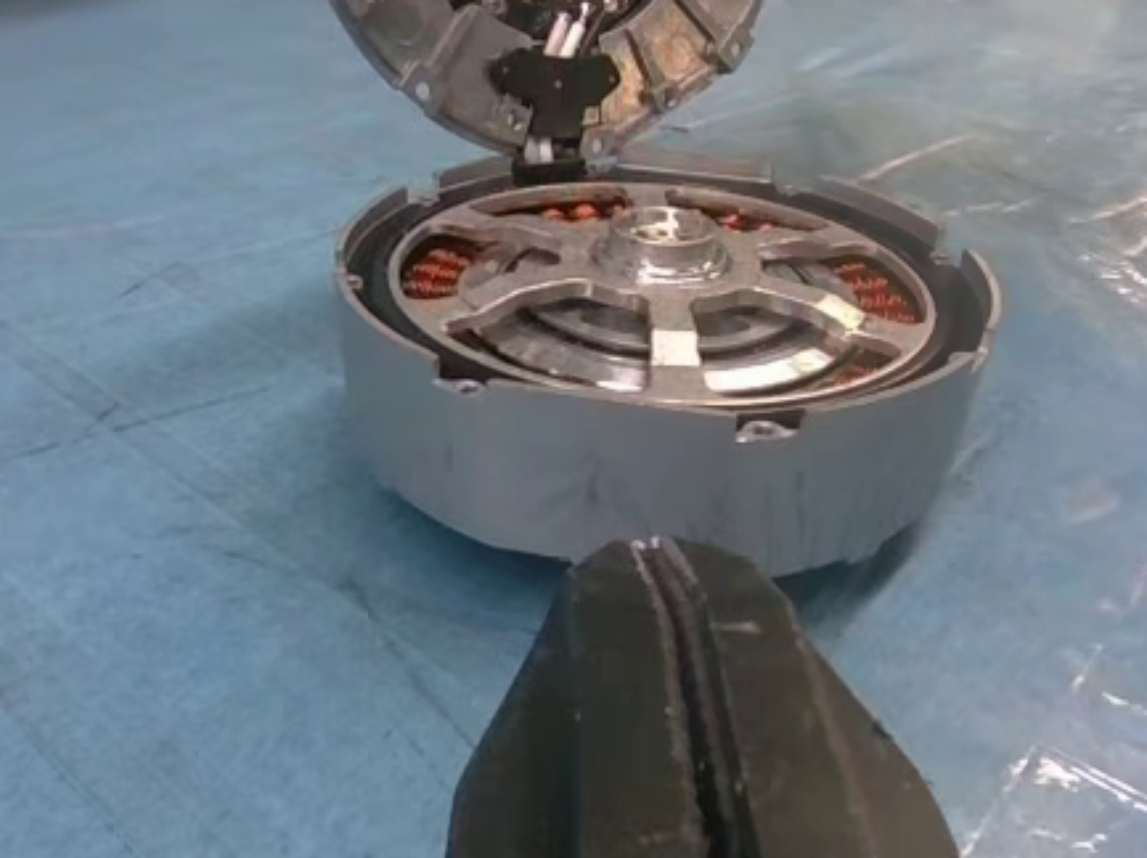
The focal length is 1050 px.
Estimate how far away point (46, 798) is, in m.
0.112
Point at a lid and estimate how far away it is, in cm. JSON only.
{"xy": [547, 14], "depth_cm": 17.0}
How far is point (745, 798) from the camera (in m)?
0.063
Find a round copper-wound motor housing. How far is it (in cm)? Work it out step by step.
Pixel: (716, 356)
Endpoints: (341, 337), (973, 384)
Span in pixels = √((973 − 341)² + (384 − 337)²) = 634 px
Actual span ≈ 8.0 cm
Distance = focal length × actual span ÷ span in pixels = 1050 × 8.0 ÷ 634 = 13.2 cm
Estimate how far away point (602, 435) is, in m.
0.120
